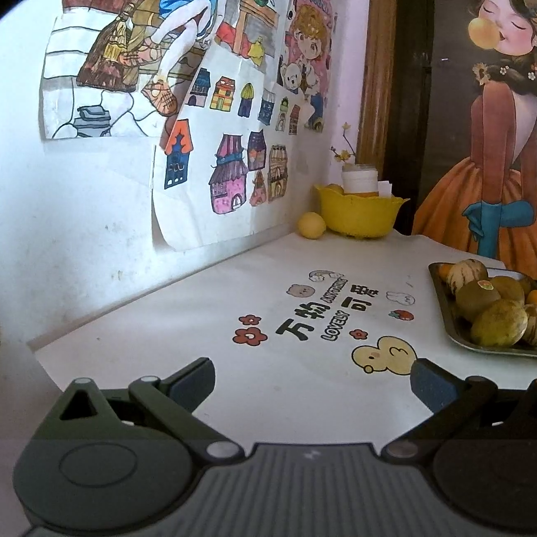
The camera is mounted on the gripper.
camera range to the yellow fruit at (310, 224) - 24.0 in
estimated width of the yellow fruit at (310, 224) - 2.2 in
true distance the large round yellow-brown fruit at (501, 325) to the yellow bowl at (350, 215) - 16.8 in
